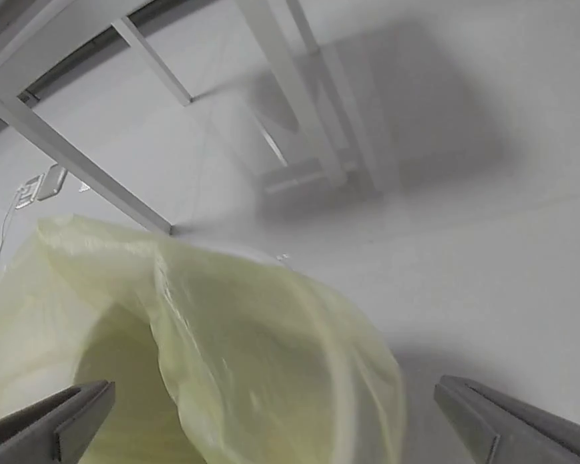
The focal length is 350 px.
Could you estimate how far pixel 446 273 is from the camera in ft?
1.312

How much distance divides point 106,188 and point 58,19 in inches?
10.89

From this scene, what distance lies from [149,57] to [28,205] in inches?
26.02

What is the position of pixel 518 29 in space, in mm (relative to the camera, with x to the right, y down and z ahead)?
(432, -370, 517)

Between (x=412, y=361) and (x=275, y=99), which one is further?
(x=275, y=99)

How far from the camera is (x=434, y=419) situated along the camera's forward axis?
33.5cm

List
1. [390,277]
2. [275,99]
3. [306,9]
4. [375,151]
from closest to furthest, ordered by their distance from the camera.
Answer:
1. [390,277]
2. [375,151]
3. [275,99]
4. [306,9]

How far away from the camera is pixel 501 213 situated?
0.402m

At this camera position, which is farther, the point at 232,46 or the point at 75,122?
the point at 75,122

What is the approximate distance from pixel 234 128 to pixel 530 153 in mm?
526

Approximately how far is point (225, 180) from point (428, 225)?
35.9 cm

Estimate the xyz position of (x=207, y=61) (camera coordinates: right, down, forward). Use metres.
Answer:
(-0.225, -0.466, 0.869)

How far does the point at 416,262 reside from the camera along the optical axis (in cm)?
42.1

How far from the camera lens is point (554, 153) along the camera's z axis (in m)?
0.402

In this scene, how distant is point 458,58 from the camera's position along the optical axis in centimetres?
53.9

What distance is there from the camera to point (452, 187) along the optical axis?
445mm

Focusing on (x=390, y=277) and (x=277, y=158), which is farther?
(x=277, y=158)

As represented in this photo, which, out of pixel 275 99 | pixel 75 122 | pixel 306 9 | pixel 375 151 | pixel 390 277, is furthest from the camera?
pixel 75 122

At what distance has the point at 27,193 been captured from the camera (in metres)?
0.971

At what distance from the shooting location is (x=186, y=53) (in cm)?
95.0

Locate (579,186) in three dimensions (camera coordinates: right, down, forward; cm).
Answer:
(37.6, -5.4, 37.1)

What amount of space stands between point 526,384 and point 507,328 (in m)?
0.065

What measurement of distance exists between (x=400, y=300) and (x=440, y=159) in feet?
0.695
